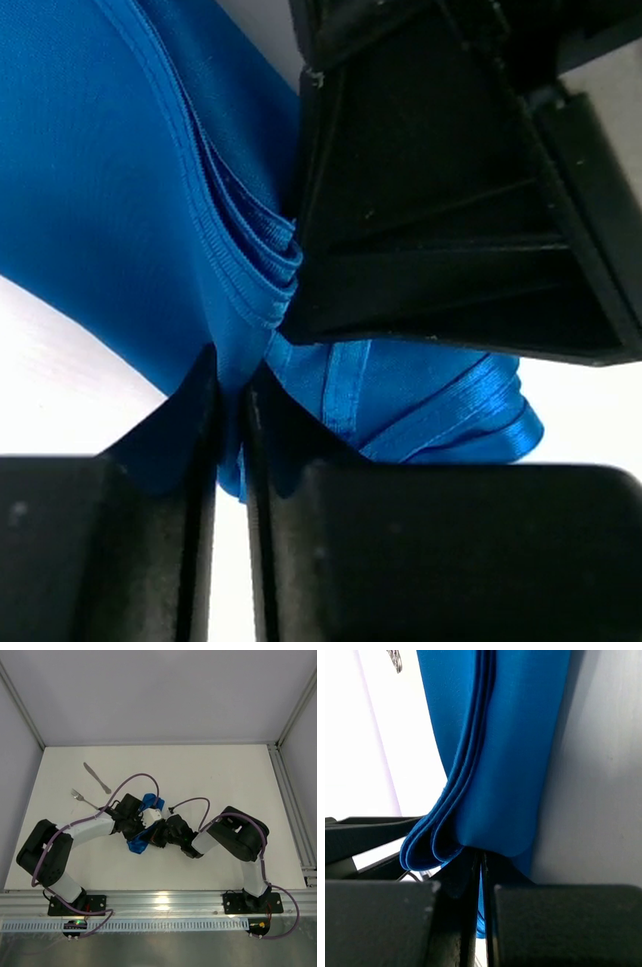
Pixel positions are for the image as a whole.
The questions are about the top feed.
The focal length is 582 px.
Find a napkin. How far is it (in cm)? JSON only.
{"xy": [34, 155], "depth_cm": 14.0}
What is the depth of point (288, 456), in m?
0.081
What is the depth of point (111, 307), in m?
0.155
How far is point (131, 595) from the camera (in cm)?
4.5
